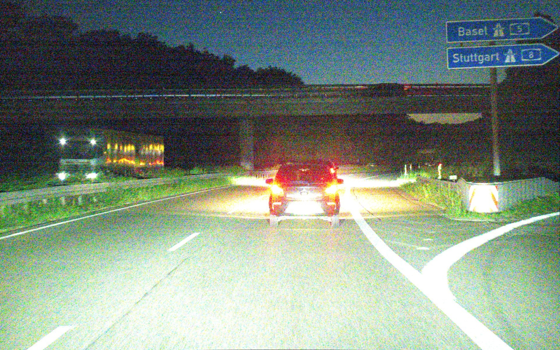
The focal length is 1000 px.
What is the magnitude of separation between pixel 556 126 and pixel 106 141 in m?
28.3

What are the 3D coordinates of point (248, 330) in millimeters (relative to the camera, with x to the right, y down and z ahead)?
(-268, 1403, 8890)

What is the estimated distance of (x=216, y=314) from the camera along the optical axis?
9755 millimetres

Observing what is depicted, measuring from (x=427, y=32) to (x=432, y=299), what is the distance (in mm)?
23762

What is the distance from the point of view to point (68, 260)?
14851mm

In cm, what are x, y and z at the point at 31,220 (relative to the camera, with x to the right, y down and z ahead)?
(-566, 113, 2296)

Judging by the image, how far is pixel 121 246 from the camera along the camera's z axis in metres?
17.2

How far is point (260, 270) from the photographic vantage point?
1365cm

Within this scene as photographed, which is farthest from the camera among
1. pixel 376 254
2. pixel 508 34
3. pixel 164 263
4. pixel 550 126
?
pixel 550 126

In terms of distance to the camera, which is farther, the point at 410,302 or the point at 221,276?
the point at 221,276

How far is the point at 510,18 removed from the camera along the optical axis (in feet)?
109

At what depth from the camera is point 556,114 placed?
59314 mm

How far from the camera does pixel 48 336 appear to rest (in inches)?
335

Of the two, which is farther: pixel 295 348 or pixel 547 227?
pixel 547 227

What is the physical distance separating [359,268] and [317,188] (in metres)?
7.54

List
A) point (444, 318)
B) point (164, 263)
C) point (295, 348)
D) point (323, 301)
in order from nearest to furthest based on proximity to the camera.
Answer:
point (295, 348) < point (444, 318) < point (323, 301) < point (164, 263)

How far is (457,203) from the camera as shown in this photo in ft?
103

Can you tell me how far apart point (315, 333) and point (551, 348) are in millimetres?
1987

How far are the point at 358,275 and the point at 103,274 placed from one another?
3.33m

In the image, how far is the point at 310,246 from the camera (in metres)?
17.6

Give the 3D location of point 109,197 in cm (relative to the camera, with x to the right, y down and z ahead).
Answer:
(-567, 88, 3360)

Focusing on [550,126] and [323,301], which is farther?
[550,126]

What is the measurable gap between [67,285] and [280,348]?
14.8 feet
